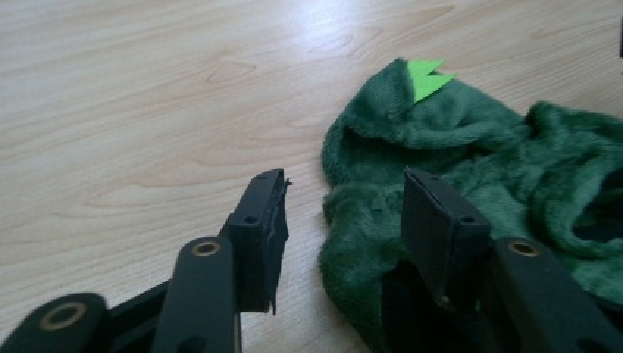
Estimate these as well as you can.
Find the depth of the garment at (472, 163). Measure in mm. Roughly is fine. -> 161 mm
how far is the surface at (579, 244) from the garment at (472, 163) in real life
Measure in mm. Roughly is fine. -> 55 mm
Which would the camera see as farther away: the surface at (579, 244) or the surface at (589, 130)? -> the surface at (589, 130)
If you measured straight from the surface at (38, 175) to the surface at (569, 16) with a ruler, what would you get (mm)? Roughly is fine. -> 381 mm
Distance between the surface at (109, 246) and the surface at (589, 194) please
Measure in mm. Roughly is fine. -> 213 mm
Tell me if the surface at (38, 175) is beyond 70 mm from the camera. -> yep
Could you estimate how far the surface at (589, 194) is from the camera (mm)? Roughly is fine. -> 137 mm
